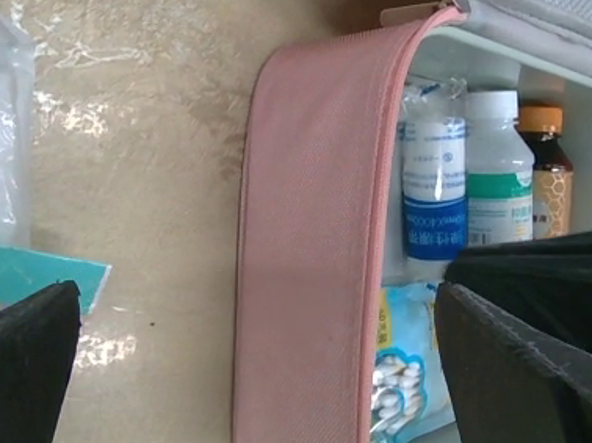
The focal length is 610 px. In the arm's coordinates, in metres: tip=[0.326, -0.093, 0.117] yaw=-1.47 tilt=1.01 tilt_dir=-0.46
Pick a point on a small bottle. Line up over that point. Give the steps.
Small bottle: pixel (541, 121)
Spot straight below the gripper: (80, 247)
Gap right in the image ≈ 0.286 m
Gap up in the image ≈ 0.061 m
Image right, in the arm's axes = (cos(yaw), sin(yaw)) = (cos(-1.47), sin(-1.47)) = (0.101, -0.995)
Image up, in the arm's axes = (-sin(yaw), cos(yaw)) = (0.995, 0.101)
Move = gap right × image right + gap up × image up = 0.286 × (0.101, -0.995) + 0.061 × (0.995, 0.101) = (0.090, -0.278) m
New position = tip + move = (0.326, -0.093) + (0.090, -0.278) = (0.416, -0.371) m
Length of the move = √(0.090² + (-0.278)²) = 0.292 m
Already lined up (within 0.02 m)? 0.292 ≥ 0.02, so no
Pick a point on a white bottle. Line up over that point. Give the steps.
White bottle: pixel (500, 157)
Spot straight below the gripper: (80, 247)
Gap right in the image ≈ 0.234 m
Gap up in the image ≈ 0.037 m
Image right, in the arm's axes = (cos(yaw), sin(yaw)) = (cos(-1.47), sin(-1.47)) = (0.101, -0.995)
Image up, in the arm's axes = (-sin(yaw), cos(yaw)) = (0.995, 0.101)
Move = gap right × image right + gap up × image up = 0.234 × (0.101, -0.995) + 0.037 × (0.995, 0.101) = (0.060, -0.229) m
New position = tip + move = (0.326, -0.093) + (0.060, -0.229) = (0.386, -0.322) m
Length of the move = √(0.060² + (-0.229)²) = 0.237 m
Already lined up (within 0.02 m)? 0.237 ≥ 0.02, so no
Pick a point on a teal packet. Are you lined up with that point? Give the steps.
Teal packet: pixel (409, 406)
Spot straight below the gripper: (80, 247)
Gap right in the image ≈ 0.175 m
Gap up in the image ≈ -0.099 m
Image right, in the arm's axes = (cos(yaw), sin(yaw)) = (cos(-1.47), sin(-1.47)) = (0.101, -0.995)
Image up, in the arm's axes = (-sin(yaw), cos(yaw)) = (0.995, 0.101)
Move = gap right × image right + gap up × image up = 0.175 × (0.101, -0.995) + (-0.099) × (0.995, 0.101) = (-0.081, -0.184) m
New position = tip + move = (0.326, -0.093) + (-0.081, -0.184) = (0.245, -0.277) m
Length of the move = √((-0.081)² + (-0.184)²) = 0.201 m
Lined up (within 0.02 m)? 0.201 ≥ 0.02, so no
